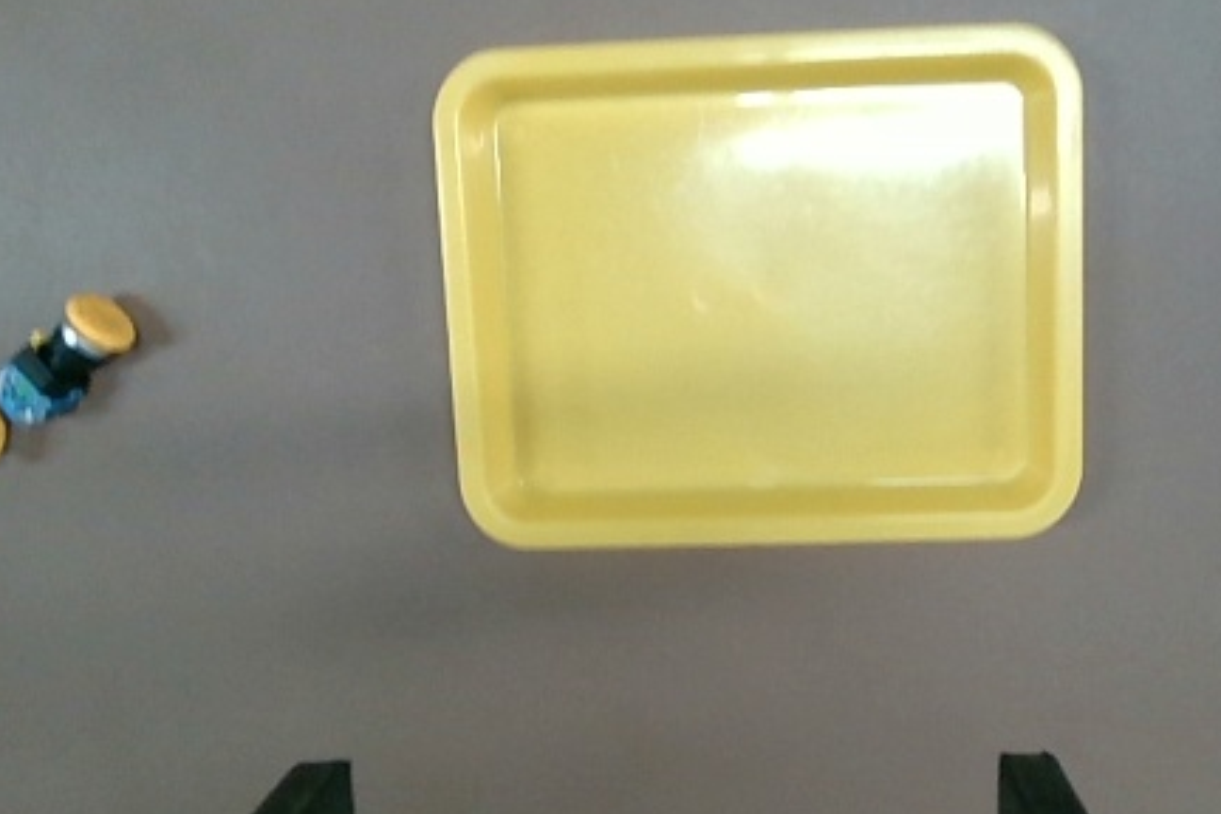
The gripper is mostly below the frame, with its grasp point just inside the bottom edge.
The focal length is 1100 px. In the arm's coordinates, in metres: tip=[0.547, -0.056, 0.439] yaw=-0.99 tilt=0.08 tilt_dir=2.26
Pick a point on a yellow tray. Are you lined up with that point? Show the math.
Yellow tray: at (756, 515)
Where the gripper would land: (788, 385)
Gap right in the image ≈ -0.016 m
Gap up in the image ≈ -0.067 m
Image right, in the arm's axes = (cos(yaw), sin(yaw)) = (cos(-0.99), sin(-0.99)) = (0.549, -0.836)
Image up, in the arm's axes = (-sin(yaw), cos(yaw)) = (0.836, 0.549)
Move = gap right × image right + gap up × image up = -0.016 × (0.549, -0.836) + (-0.067) × (0.836, 0.549) = (-0.065, -0.023) m
New position = tip + move = (0.547, -0.056) + (-0.065, -0.023) = (0.482, -0.079) m
Distance to move = √((-0.065)² + (-0.023)²) = 0.069 m
Lined up (within 0.02 m)? 0.069 ≥ 0.02, so no
